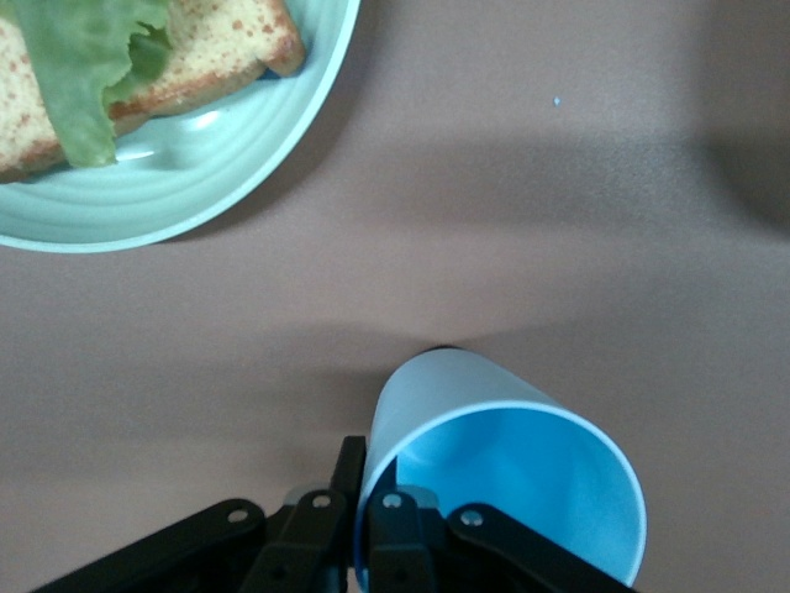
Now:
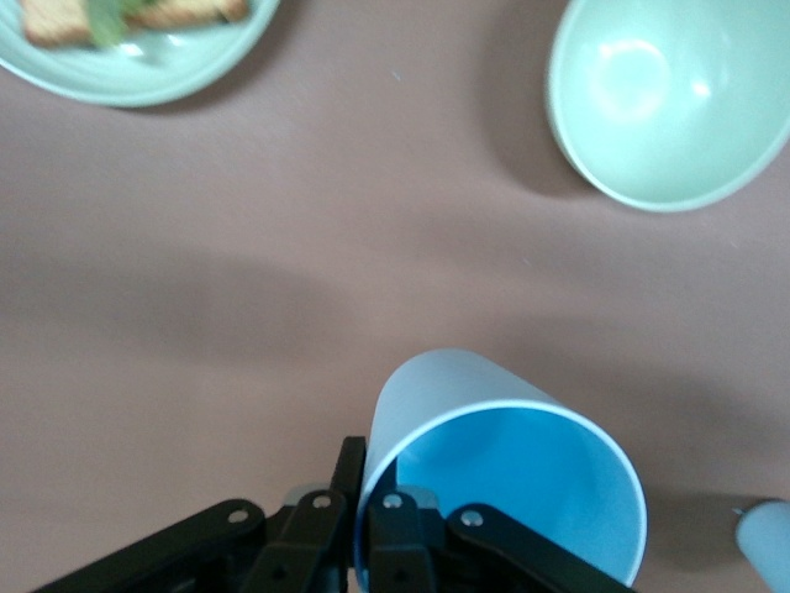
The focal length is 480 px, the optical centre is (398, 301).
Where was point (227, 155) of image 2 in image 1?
[305, 275]
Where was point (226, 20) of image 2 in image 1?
[274, 73]
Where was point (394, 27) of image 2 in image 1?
[542, 22]
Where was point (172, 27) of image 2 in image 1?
[191, 106]
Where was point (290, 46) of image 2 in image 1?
[376, 90]
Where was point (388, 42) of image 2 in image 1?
[534, 48]
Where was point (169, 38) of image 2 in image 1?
[191, 122]
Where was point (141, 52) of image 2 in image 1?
[151, 152]
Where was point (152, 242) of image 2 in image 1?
[218, 416]
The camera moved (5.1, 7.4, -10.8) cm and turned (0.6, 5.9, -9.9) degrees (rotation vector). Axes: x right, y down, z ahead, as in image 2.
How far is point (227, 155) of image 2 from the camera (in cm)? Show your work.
In image 1: (305, 275)
Lens distortion: small
With the camera's turn undone = (305, 275) rotated by (-0.6, -5.9, 9.9) degrees = (258, 259)
Disparity in y = 259 - 155 = 104 px
Pixels from centre = 259 - 301 = -42 px
Depth = (focal length × move down - pixels from centre × move ahead) / disparity = (480 × 7.4 - (-42) × (-10.8)) / 104 = (3552 - 453.6) / 104 = 3098.4 / 104 = 29.8 cm
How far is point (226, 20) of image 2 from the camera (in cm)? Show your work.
In image 1: (274, 73)
Lens distortion: small
With the camera's turn undone = (274, 73) rotated by (-0.6, -5.9, 9.9) degrees = (263, 50)
Disparity in x = 263 - 226 = 37 px
Pixels from centre = 263 - 398 = -135 px
Depth = (focal length × move right - pixels from centre × move ahead) / disparity = (480 × 5.1 - (-135) × (-10.8)) / 37 = (2448 - 1458) / 37 = 990 / 37 = 26.8 cm
